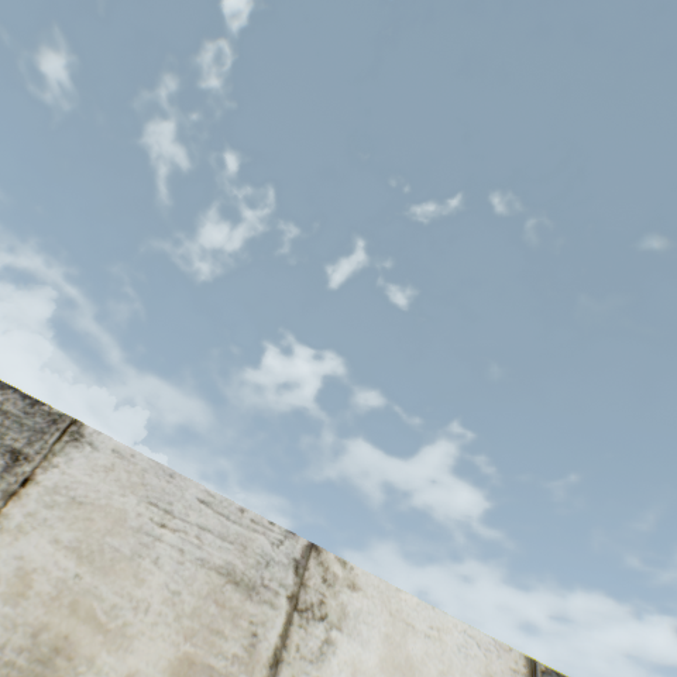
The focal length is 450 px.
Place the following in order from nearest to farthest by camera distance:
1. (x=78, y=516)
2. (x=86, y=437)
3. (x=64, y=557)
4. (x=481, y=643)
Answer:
(x=64, y=557)
(x=78, y=516)
(x=86, y=437)
(x=481, y=643)

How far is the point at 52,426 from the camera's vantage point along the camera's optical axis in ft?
5.89

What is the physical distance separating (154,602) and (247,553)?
1.36ft

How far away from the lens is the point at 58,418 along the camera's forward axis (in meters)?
1.83

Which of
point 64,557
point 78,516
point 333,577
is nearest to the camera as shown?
point 64,557

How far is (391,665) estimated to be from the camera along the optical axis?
1.88 metres

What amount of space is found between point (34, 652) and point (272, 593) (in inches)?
34.3

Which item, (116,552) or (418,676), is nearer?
(116,552)

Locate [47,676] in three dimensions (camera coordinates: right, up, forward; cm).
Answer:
(-96, -112, 132)

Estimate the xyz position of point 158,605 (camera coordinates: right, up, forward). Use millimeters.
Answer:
(-689, -1026, 1593)

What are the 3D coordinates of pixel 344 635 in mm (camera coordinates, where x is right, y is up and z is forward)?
(17, -1275, 1856)

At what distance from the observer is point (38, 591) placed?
1.44 meters

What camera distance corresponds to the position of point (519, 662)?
2.17 metres

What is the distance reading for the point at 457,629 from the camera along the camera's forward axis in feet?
6.95

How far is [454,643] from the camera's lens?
2.07 metres

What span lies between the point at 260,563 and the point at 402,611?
71 centimetres

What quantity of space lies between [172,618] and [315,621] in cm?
59

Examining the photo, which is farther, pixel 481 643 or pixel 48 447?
pixel 481 643

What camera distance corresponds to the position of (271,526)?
1987 millimetres

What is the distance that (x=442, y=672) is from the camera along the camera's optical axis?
1.96m

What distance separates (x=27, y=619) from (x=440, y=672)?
1691mm

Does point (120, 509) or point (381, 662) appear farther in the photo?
point (381, 662)

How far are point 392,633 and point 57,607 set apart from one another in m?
1.38
